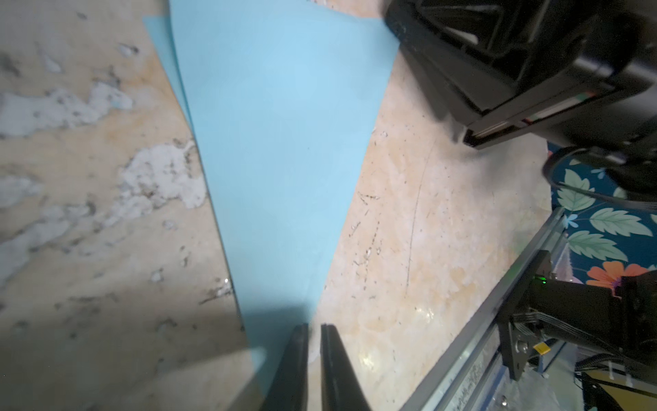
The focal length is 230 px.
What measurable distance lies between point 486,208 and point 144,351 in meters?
0.275

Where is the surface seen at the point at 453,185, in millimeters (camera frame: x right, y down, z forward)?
(111, -16, 187)

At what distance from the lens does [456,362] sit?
0.601 feet

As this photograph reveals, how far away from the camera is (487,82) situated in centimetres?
11.3

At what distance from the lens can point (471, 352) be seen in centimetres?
19.9

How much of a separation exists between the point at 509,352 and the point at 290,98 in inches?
11.76

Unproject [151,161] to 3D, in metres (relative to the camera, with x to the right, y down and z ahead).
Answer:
(-0.052, -0.013, 0.071)

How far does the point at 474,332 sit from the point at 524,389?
0.439 ft

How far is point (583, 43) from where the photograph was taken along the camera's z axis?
82 mm

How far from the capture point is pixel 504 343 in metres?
0.228

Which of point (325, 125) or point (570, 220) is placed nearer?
point (325, 125)

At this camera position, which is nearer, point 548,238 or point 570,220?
point 548,238

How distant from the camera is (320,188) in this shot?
10.6 centimetres

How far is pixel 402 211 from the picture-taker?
0.144 metres

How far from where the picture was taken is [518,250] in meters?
0.291

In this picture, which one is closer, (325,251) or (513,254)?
(325,251)

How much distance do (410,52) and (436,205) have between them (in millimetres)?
100
